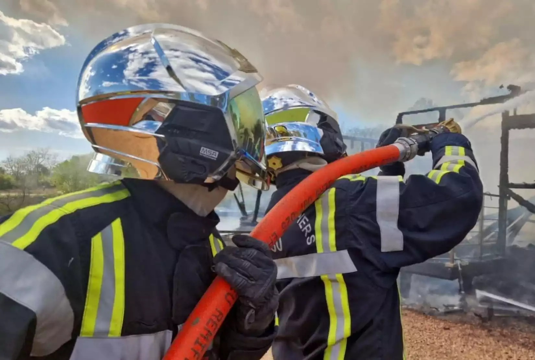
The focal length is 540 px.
Q: Does the chrome firefighter helmet at (172, 108) stretch wider than 50 cm?
A. No B. Yes
A: A
Q: please estimate depth for the black firefighting glove at (250, 283)
A. 50.7 cm B. 79.4 cm
A: B
